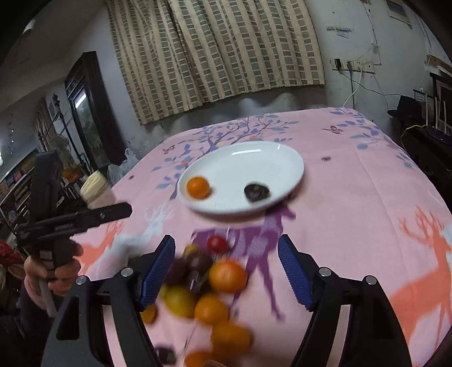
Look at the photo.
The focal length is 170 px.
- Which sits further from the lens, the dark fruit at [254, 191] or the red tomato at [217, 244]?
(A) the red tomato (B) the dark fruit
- B
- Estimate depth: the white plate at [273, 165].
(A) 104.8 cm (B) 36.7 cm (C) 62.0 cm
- B
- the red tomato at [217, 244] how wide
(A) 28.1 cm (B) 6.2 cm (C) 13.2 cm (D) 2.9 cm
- D
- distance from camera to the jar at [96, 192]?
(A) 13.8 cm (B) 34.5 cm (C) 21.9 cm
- B
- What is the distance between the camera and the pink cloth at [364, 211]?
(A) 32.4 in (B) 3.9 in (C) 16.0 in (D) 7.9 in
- D
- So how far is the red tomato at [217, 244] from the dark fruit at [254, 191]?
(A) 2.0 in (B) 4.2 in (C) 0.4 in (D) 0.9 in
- B
